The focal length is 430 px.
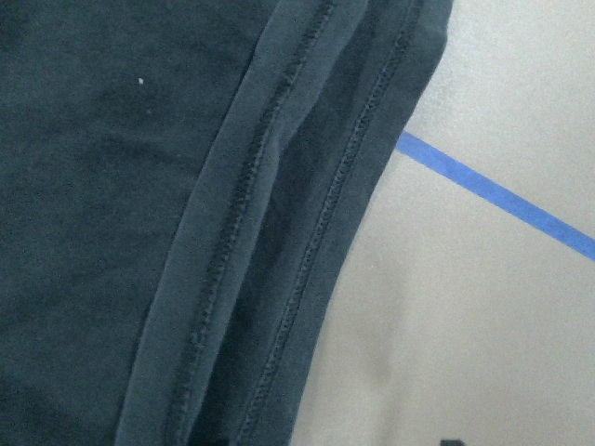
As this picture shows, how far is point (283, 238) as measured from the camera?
172mm

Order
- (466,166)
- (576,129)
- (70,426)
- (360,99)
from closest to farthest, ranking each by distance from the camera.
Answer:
(70,426)
(360,99)
(466,166)
(576,129)

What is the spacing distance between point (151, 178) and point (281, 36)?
0.254 feet

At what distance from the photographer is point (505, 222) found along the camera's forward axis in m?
0.210

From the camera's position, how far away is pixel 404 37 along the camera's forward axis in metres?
0.186

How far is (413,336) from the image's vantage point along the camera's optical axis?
0.633ft

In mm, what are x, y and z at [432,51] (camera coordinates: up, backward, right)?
(74, -187, 58)

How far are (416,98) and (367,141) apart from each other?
29 millimetres

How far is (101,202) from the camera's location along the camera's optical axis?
0.156m

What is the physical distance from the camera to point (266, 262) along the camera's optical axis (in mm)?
170

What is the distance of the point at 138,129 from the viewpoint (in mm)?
161

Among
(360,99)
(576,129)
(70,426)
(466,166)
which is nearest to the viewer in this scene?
(70,426)

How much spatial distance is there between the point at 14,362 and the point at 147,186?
2.96 inches

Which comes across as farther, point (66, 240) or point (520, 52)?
point (520, 52)

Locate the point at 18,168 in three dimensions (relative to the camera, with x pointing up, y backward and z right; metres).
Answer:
(0.019, -0.150, -0.098)

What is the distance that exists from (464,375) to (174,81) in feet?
0.590

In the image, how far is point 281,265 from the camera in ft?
0.560

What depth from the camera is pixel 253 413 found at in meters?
0.163

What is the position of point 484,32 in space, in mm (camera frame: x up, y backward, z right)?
(94, -213, 92)

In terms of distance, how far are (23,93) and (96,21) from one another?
0.122ft

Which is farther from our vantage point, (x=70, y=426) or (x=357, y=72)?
(x=357, y=72)

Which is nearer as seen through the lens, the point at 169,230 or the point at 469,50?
the point at 169,230

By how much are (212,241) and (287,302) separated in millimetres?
38
